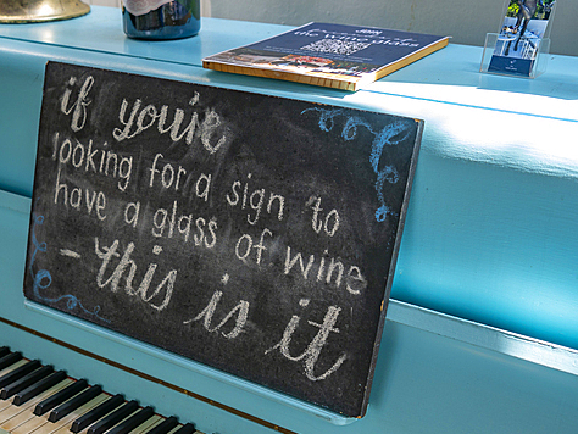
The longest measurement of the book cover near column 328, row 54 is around 22.4 centimetres.
